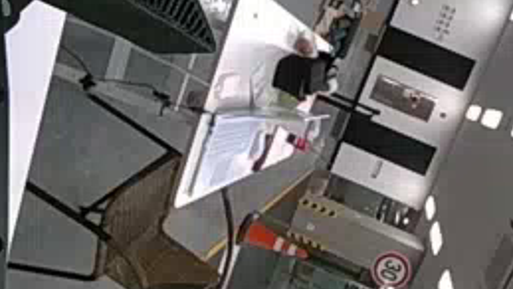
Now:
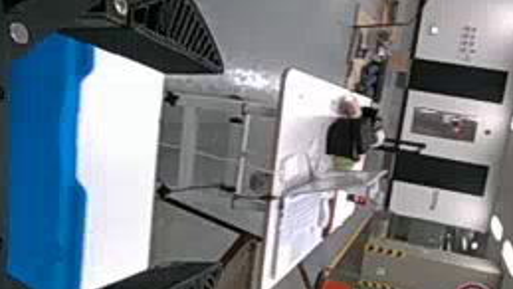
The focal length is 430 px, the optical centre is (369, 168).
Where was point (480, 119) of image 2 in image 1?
[438, 101]
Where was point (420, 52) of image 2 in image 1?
[396, 20]
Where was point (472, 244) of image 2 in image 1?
[404, 219]
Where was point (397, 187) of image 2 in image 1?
[344, 148]
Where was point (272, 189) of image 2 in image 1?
[205, 102]
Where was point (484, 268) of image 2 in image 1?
[409, 242]
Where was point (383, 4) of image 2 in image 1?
out of view
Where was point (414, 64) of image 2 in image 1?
[387, 30]
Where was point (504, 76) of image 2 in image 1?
[470, 64]
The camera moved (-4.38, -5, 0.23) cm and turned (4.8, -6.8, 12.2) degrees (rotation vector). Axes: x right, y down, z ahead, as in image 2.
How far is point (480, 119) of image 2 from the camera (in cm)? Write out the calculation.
In image 1: (438, 101)
Lens distortion: small
Without the rotation = (438, 101) rotated by (-4.8, 6.8, -12.2) degrees = (478, 117)
Parallax in x = 478 - 480 = -2 px, too small to triangulate
Depth by eye: about 896.5 cm
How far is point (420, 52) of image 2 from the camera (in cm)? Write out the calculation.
In image 1: (396, 20)
Lens distortion: small
Without the rotation = (396, 20) rotated by (-4.8, 6.8, -12.2) degrees = (418, 50)
Parallax in x = 418 - 420 = -2 px, too small to triangulate
Depth by eye: about 892.7 cm
